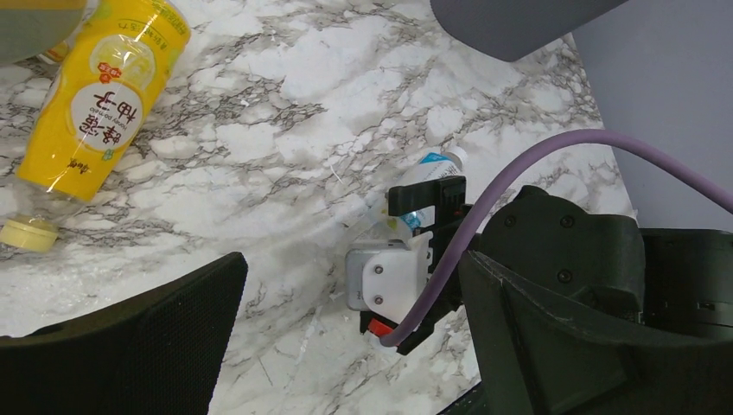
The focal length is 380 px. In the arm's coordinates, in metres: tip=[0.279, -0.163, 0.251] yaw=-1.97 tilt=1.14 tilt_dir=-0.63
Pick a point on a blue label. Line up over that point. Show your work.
Blue label: at (434, 157)
Going straight down, the gripper lands at: (246, 277)
Offset right in the picture ≈ 0.180 m
Offset up in the picture ≈ 0.131 m
Picture right, in the arm's axes = (cos(yaw), sin(yaw)) = (cos(-1.97), sin(-1.97)) = (-0.389, -0.921)
Picture up, in the arm's axes = (-sin(yaw), cos(yaw)) = (0.921, -0.389)
Move = offset right × picture right + offset up × picture up = 0.180 × (-0.389, -0.921) + 0.131 × (0.921, -0.389) = (0.051, -0.217) m
Target = tip + move = (0.279, -0.163) + (0.051, -0.217) = (0.330, -0.380) m
Length of the move = √(0.051² + (-0.217)²) = 0.223 m
Lined up to begin with (within 0.02 m)? 0.223 ≥ 0.02, so no
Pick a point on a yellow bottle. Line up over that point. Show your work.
Yellow bottle: at (108, 86)
Going straight down, the gripper lands at: (246, 277)
Offset right in the picture ≈ -0.121 m
Offset up in the picture ≈ 0.137 m
Picture right, in the arm's axes = (cos(yaw), sin(yaw)) = (cos(-1.97), sin(-1.97)) = (-0.389, -0.921)
Picture up, in the arm's axes = (-sin(yaw), cos(yaw)) = (0.921, -0.389)
Move = offset right × picture right + offset up × picture up = -0.121 × (-0.389, -0.921) + 0.137 × (0.921, -0.389) = (0.173, 0.058) m
Target = tip + move = (0.279, -0.163) + (0.173, 0.058) = (0.452, -0.105) m
Length of the move = √(0.173² + 0.058²) = 0.182 m
Lined up to begin with (within 0.02 m)? 0.182 ≥ 0.02, so no
